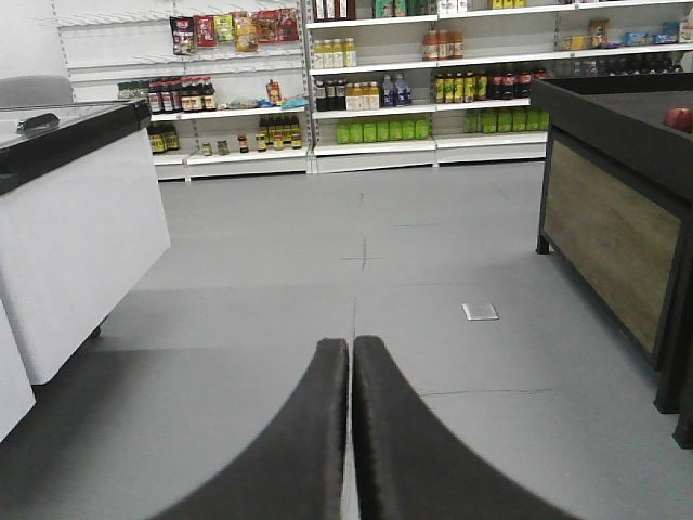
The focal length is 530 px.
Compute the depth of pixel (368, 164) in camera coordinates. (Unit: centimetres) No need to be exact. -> 395
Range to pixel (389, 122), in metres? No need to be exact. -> 4.02
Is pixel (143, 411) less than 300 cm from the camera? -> Yes.
